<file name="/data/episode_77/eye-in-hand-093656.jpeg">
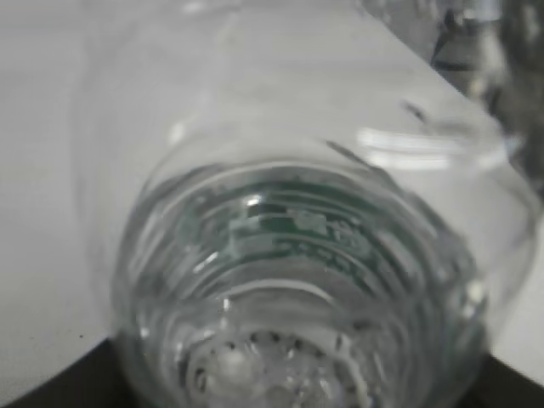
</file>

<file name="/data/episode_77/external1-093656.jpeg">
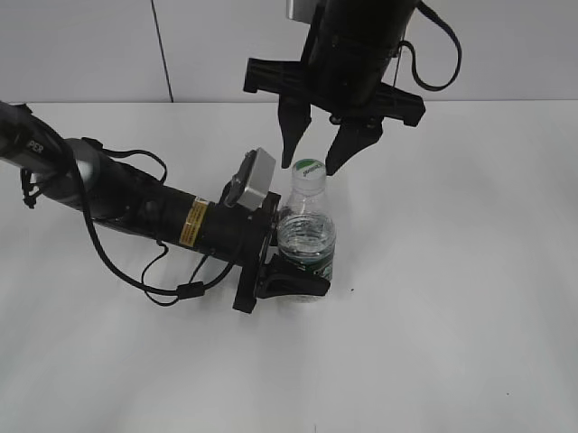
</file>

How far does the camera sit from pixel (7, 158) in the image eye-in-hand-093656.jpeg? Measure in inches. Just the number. 9
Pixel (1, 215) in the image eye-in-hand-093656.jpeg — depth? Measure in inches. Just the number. 9
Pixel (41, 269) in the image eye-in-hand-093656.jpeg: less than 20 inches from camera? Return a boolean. True
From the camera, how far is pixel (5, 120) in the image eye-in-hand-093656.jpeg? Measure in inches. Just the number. 10
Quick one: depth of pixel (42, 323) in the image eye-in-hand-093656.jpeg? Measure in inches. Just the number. 7
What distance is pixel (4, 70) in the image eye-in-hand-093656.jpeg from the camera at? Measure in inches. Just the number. 11
